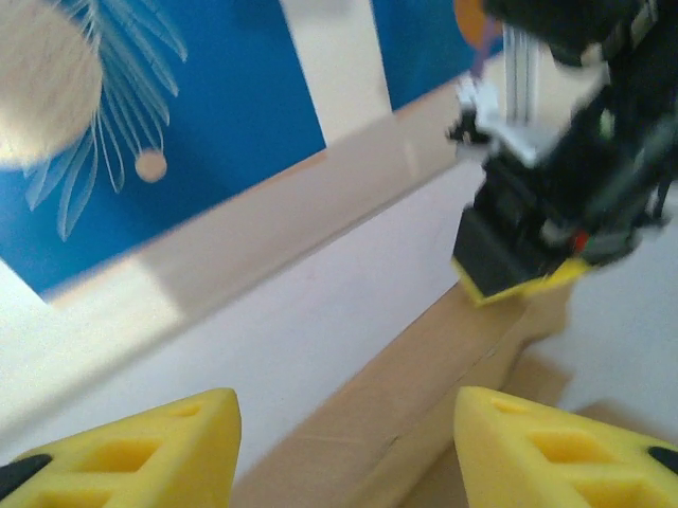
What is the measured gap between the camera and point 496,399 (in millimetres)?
82

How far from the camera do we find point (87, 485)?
0.194ft

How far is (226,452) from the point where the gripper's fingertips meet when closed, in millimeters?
27

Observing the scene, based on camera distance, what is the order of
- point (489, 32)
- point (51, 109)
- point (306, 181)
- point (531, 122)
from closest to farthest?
point (51, 109) < point (306, 181) < point (489, 32) < point (531, 122)

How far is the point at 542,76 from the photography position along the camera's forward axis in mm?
712

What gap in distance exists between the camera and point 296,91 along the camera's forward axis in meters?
0.556

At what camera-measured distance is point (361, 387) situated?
0.259 meters

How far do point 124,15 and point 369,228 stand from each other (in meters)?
0.409

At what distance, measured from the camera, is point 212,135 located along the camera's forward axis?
52.2cm

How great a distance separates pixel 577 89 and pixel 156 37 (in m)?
0.630

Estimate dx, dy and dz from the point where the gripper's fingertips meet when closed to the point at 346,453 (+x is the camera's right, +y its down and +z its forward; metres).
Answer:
(0.003, 0.079, 0.143)

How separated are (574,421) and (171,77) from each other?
0.516 meters

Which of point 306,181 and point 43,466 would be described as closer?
point 43,466

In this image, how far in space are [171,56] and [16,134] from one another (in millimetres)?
177

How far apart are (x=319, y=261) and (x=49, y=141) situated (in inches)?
14.18

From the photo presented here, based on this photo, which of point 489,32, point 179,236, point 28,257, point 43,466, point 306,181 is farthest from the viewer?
point 489,32

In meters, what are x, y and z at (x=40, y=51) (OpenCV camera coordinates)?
(-0.292, -0.197, 0.403)

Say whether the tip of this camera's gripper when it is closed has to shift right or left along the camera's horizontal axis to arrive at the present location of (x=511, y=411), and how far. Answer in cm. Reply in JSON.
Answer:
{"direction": "right", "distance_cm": 3.1}

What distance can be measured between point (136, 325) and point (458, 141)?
19.42 inches

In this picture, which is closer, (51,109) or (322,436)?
(322,436)

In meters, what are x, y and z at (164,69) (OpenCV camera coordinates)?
(-0.197, -0.207, 0.465)

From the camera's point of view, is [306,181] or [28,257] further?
[306,181]

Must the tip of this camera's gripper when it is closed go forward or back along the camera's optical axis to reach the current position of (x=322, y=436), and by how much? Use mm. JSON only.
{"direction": "forward", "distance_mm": 151}

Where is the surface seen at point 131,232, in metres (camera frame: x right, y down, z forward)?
(-0.260, -0.026, 0.519)

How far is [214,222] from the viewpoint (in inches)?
22.51

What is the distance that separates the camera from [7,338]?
0.493 metres

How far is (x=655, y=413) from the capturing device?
0.344m
